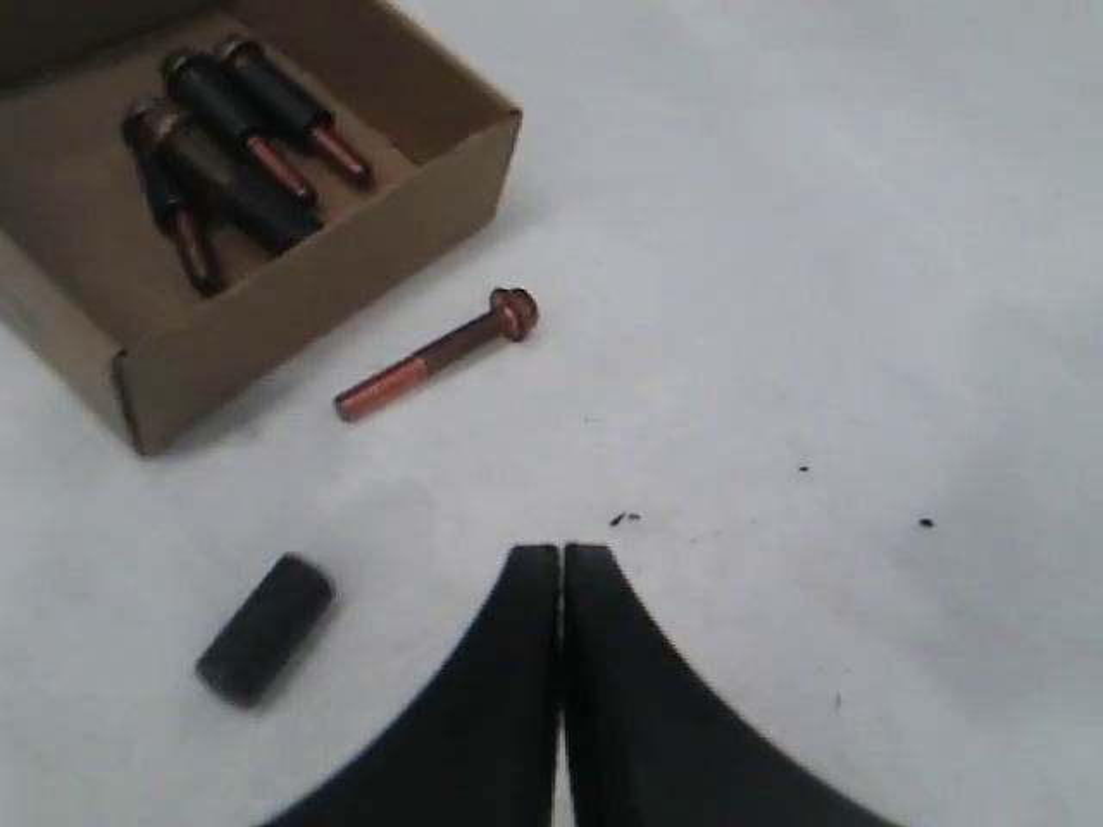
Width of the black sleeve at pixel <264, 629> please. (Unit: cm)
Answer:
Somewhere near 2.0 cm.
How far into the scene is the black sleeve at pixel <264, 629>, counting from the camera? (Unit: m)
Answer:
It's 0.221 m away.
